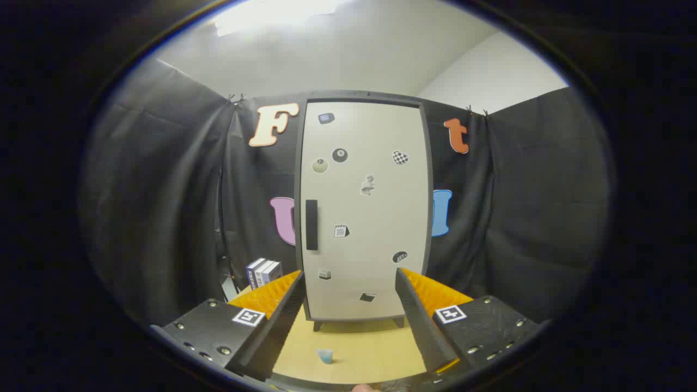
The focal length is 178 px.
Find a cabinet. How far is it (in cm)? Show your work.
Position in the image: (364, 209)
Edges: (299, 209), (431, 209)
Apparent size = 431 − 299 = 132 px
Physical size ≈ 34.0 cm
Depth = focal length × physical size / apparent size = 178 × 34.0 / 132 = 45.8 cm
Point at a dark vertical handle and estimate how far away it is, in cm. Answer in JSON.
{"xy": [311, 224], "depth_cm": 41.7}
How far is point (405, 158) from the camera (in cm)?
43.6
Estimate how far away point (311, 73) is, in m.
1.57
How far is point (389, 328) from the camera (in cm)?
52.1
